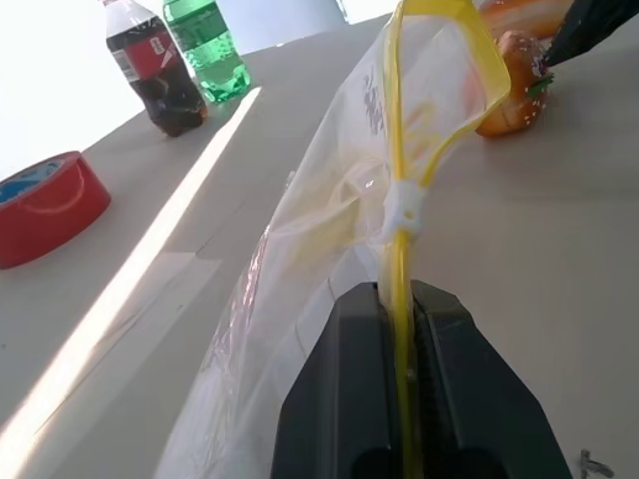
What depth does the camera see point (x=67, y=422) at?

about 8.3 inches

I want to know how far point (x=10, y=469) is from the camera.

about 7.9 inches

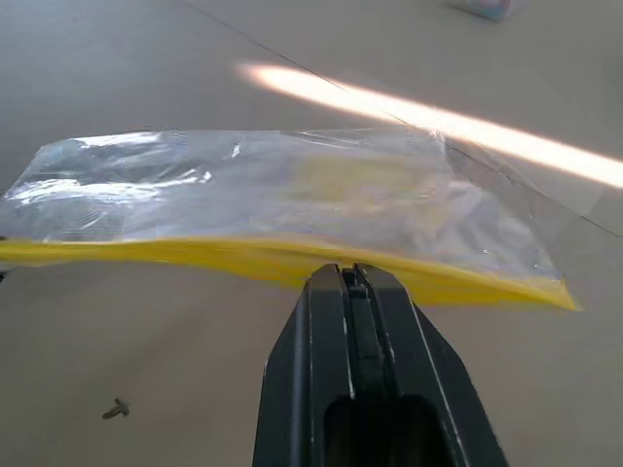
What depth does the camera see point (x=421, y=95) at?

about 10.4 inches

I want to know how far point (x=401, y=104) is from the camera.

about 10.1 inches

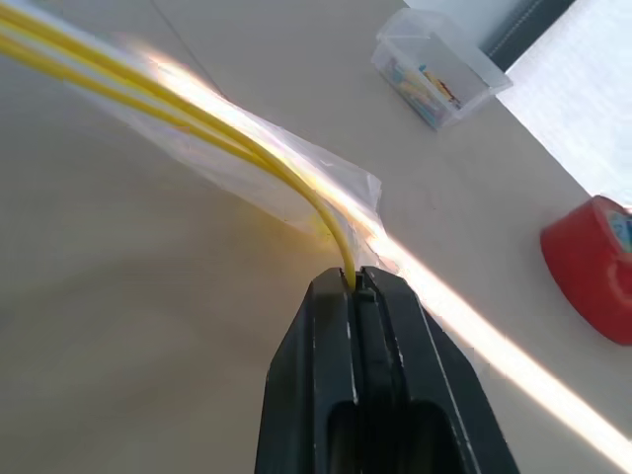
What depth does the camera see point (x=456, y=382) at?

about 2.4 inches

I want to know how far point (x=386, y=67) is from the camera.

about 13.5 inches

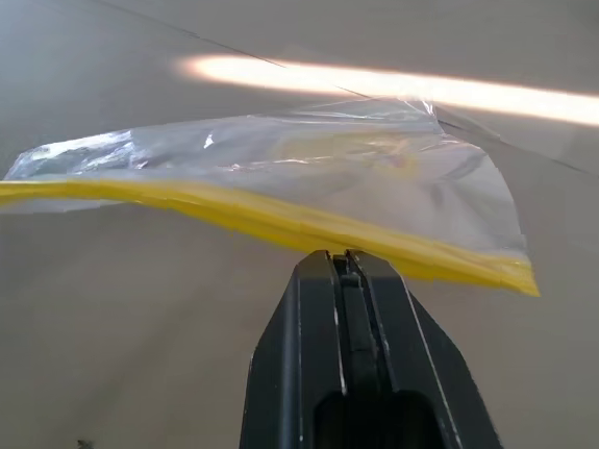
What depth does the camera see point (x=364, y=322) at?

about 2.6 inches

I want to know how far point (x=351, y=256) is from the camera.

about 3.4 inches

